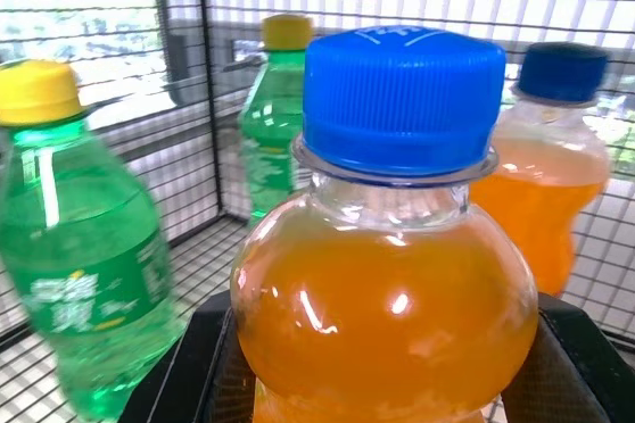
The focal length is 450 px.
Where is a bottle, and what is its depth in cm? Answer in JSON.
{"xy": [385, 298], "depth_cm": 6.6}
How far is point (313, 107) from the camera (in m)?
0.065
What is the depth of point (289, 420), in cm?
8.2
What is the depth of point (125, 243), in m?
0.179
